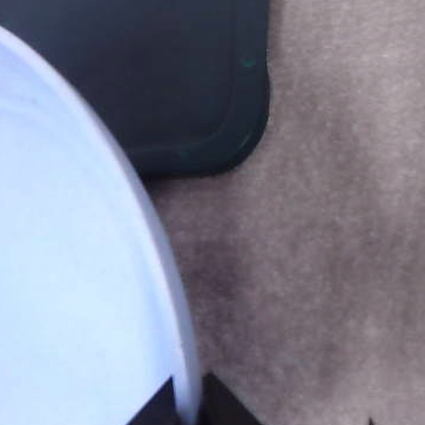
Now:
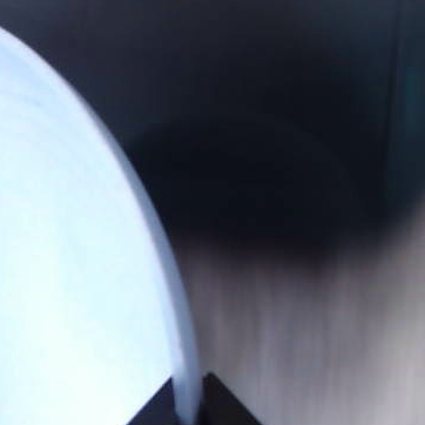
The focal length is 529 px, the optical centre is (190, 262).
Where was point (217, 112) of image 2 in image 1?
[110, 82]
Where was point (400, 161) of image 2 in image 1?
[242, 98]
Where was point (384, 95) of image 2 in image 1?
[229, 57]
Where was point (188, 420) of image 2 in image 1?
on the gripper
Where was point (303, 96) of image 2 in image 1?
[174, 64]
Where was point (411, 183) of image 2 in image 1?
[250, 113]
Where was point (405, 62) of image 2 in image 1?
[241, 33]
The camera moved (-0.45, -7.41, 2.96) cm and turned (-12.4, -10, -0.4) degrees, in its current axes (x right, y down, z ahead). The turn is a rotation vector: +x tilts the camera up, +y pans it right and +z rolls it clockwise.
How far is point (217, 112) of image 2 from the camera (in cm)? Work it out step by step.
Same point in image 1: (110, 82)
Lens distortion: small
Without the rotation = (110, 82) rotated by (12.4, 10, 0.4) degrees = (202, -56)
Parallax in y = -56 - 112 = -168 px
Pixels from centre = -56 - 262 = -318 px
Depth = (focal length * move down - pixels from centre * move ahead) / parallax = (529 * (-7.41) - (-318) * 2.96) / (-168) = (-3919.89 - (-941.28)) / (-168) = -2978.61 / (-168) = 17.7 cm
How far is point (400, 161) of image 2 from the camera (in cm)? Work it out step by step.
Same point in image 1: (242, 98)
Lens distortion: small
Without the rotation = (242, 98) rotated by (12.4, 10, 0.4) degrees = (350, -47)
Parallax in y = -47 - 161 = -208 px
Pixels from centre = -47 - 262 = -309 px
Depth = (focal length * move down - pixels from centre * move ahead) / parallax = (529 * (-7.41) - (-309) * 2.96) / (-208) = (-3919.89 - (-914.64)) / (-208) = -3005.25 / (-208) = 14.4 cm
